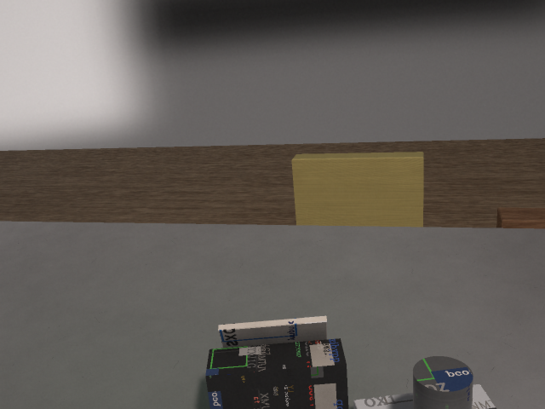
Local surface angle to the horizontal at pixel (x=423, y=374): 0°
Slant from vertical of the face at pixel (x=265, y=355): 90°
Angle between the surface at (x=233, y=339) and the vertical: 28°
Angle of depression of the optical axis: 19°
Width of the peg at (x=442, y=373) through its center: 0.038 m
